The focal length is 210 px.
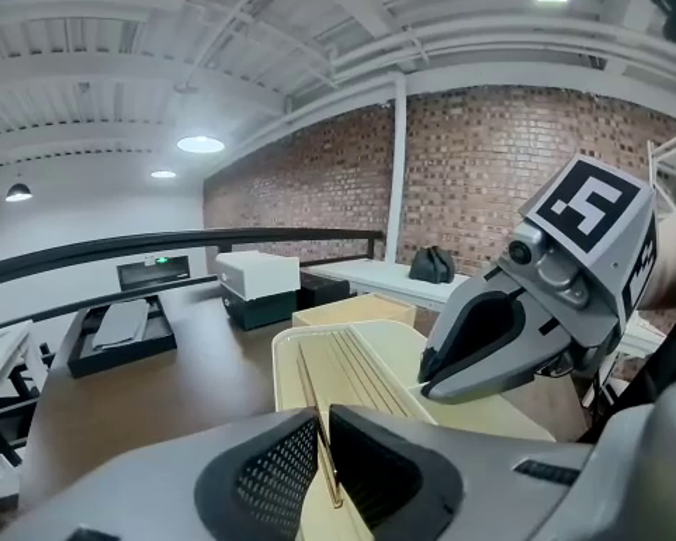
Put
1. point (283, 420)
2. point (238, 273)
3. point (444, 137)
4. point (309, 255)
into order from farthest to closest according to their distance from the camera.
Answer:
point (309, 255) > point (444, 137) > point (238, 273) > point (283, 420)

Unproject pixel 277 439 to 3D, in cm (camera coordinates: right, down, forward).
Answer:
(-2.2, 6.2, 6.2)

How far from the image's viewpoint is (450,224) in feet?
5.128

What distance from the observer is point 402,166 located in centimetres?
168.6

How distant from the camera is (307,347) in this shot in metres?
0.188

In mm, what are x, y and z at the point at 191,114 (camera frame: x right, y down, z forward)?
(-2142, -2421, 2443)

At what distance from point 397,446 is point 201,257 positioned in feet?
18.418

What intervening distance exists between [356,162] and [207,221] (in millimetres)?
3875

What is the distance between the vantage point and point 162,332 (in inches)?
15.08

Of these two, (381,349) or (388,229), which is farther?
(388,229)

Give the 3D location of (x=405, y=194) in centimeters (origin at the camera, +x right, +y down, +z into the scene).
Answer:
(57.7, -65.7, 175.6)

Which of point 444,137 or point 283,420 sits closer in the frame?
point 283,420

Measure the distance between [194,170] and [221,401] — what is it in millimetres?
5262

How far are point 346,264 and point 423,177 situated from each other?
1.030 metres

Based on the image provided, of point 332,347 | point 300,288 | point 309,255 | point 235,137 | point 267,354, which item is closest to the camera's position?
point 332,347

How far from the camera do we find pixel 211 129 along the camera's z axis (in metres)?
2.964

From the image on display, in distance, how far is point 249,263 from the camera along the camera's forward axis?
45.5cm

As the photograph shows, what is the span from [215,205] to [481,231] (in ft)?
14.884

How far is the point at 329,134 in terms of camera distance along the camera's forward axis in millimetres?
2214

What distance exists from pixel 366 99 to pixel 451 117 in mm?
910

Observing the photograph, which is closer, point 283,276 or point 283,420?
point 283,420

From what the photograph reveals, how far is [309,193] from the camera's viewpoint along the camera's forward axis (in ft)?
8.166

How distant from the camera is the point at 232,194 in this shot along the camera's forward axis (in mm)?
3551
